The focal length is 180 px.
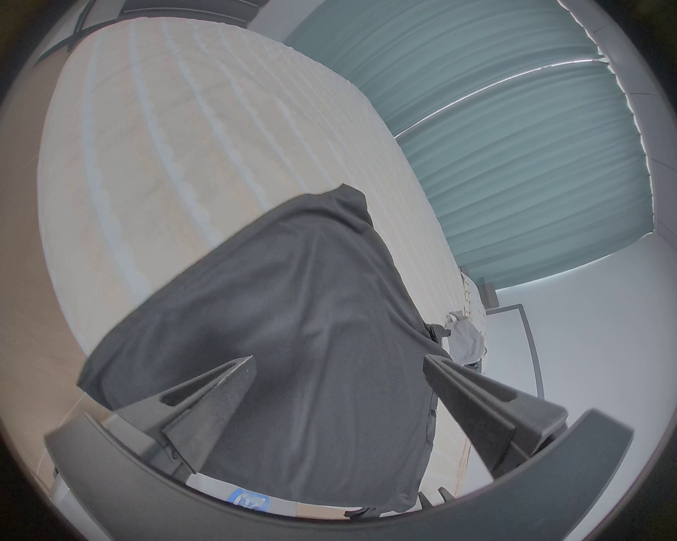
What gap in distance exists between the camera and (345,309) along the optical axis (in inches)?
9.50

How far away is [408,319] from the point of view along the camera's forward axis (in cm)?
37.4

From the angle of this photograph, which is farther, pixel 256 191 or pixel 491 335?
pixel 491 335

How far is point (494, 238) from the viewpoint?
1318 millimetres

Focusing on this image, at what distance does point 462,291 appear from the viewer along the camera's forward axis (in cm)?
111.0

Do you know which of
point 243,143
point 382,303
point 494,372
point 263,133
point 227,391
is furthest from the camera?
point 494,372

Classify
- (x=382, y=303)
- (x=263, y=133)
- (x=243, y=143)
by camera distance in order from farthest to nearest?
(x=382, y=303) → (x=263, y=133) → (x=243, y=143)

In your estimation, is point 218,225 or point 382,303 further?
point 382,303

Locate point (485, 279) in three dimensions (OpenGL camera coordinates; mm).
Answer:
(1528, -88, -1585)

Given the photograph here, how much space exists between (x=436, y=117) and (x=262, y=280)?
1.69 meters

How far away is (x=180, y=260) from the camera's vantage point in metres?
0.12

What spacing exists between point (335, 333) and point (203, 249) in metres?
0.17

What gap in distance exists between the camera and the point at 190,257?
0.424ft

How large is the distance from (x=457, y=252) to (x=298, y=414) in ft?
6.14

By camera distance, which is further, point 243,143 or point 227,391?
point 243,143

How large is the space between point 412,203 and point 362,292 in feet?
1.96

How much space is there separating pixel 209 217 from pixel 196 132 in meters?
0.12

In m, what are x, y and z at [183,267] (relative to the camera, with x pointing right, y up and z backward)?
(-0.127, 0.003, -0.123)

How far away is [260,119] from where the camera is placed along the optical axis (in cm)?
22.3

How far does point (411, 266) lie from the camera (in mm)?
483

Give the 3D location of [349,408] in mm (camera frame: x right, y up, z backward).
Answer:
(14, -176, -199)

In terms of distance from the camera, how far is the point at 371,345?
26.2 centimetres

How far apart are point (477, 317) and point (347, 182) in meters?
1.18
